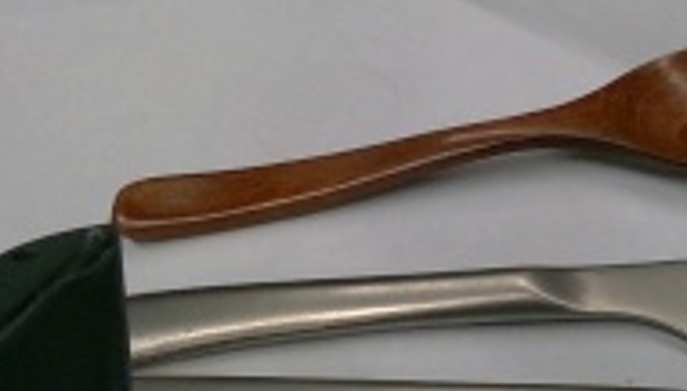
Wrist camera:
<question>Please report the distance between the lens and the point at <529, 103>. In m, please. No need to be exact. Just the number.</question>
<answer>0.20</answer>
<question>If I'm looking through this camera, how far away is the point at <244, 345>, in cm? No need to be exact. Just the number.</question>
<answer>17</answer>
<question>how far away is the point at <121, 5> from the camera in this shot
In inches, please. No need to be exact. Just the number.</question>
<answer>11</answer>
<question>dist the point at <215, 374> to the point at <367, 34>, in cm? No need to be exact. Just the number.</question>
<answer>11</answer>
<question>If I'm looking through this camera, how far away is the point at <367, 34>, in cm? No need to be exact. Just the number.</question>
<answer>23</answer>
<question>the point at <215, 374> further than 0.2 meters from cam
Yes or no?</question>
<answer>no</answer>
